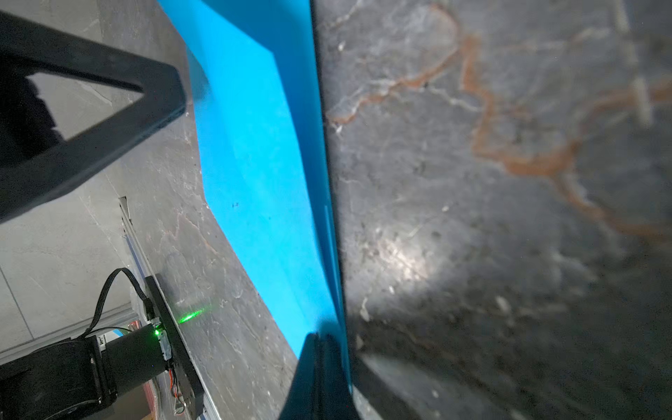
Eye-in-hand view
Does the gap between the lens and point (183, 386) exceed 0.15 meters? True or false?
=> true
